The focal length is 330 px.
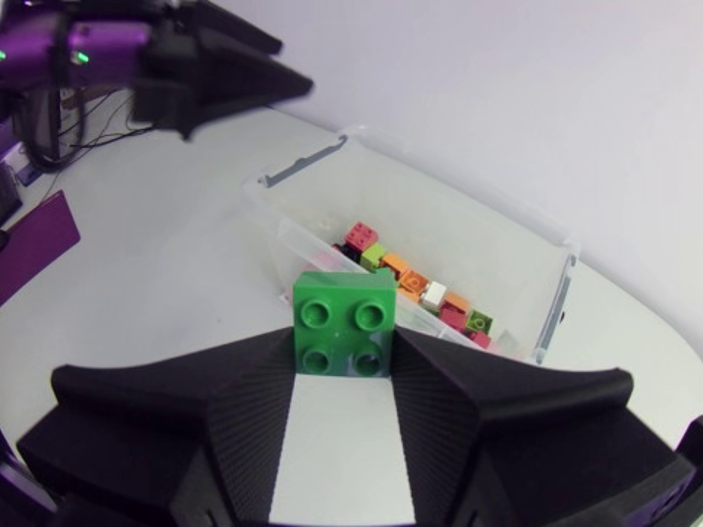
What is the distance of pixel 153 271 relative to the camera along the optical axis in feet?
1.402

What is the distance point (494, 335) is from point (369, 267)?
7.15 inches

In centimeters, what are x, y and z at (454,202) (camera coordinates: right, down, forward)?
(11.1, -6.5, 34.3)

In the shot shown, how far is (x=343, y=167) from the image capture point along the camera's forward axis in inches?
14.94

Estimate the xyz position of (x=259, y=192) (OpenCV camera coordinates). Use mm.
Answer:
(-86, -66, 299)

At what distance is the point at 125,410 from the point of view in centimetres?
3.7

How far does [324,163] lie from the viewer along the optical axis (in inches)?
13.83

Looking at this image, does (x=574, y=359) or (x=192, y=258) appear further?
(x=192, y=258)

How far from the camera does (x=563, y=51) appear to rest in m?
0.333

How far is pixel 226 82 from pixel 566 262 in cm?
30.1

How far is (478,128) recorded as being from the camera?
0.508 meters

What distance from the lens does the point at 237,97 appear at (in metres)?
0.157

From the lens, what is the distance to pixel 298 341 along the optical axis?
10.0 centimetres

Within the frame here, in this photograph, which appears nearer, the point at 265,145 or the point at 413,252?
the point at 413,252

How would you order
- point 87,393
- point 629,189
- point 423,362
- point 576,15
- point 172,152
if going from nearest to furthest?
point 87,393 < point 423,362 < point 576,15 < point 629,189 < point 172,152

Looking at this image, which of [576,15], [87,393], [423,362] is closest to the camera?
[87,393]

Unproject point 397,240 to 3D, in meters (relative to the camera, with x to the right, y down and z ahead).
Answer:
(0.059, -0.029, 0.423)

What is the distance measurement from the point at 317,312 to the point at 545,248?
283 millimetres

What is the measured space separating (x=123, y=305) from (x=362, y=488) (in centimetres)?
38.1

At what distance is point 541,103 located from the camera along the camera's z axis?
40.8 centimetres

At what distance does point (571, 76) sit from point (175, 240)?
0.653m

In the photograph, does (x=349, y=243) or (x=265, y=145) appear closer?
(x=349, y=243)

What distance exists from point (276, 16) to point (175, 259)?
0.590 metres
